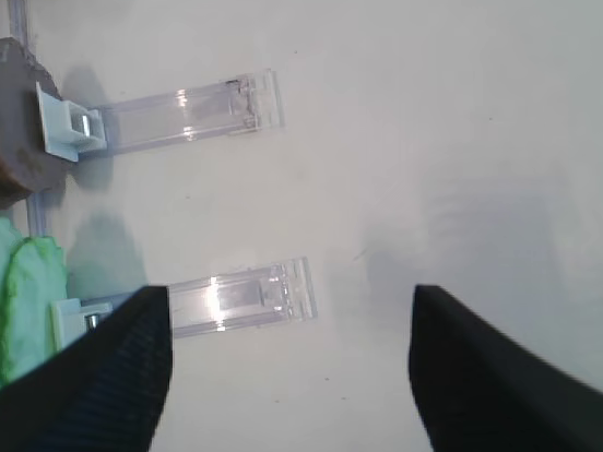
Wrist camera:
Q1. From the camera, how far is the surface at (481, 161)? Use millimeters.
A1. 338 mm.

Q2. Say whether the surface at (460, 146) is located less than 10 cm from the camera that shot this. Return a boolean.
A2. False

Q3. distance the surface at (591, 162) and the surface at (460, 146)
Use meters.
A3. 0.078 m.

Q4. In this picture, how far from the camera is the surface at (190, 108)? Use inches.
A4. 14.0 in.

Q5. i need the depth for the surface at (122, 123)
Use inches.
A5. 14.2 in.

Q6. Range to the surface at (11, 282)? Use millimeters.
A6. 261 mm.

